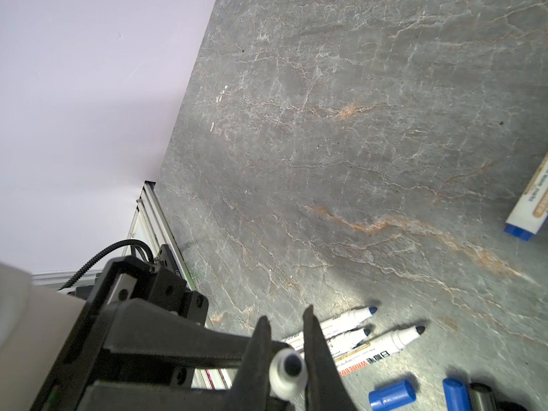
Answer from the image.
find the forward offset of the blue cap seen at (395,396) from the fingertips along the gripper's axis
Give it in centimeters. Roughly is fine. 3 cm.
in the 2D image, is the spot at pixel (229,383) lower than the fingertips Yes.
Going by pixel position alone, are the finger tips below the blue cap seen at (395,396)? No.
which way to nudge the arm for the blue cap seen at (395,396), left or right I'm going with right.
